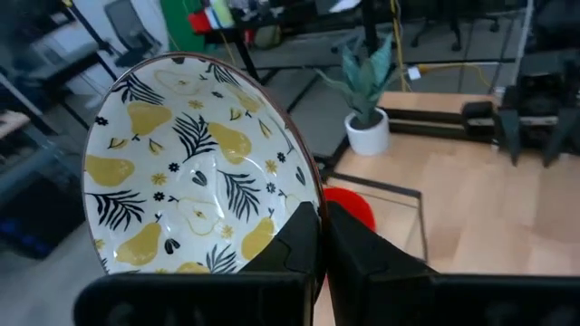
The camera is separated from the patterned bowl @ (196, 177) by 6.2 inches.
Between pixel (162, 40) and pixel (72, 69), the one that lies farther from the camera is pixel (162, 40).
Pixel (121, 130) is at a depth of 5.8 inches.
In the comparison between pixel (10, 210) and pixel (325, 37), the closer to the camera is pixel (10, 210).
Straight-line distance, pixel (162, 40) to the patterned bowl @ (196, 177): 186.6 inches.
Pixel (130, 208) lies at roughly 6.1 inches from the camera.
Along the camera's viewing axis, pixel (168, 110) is 5.8 inches out.
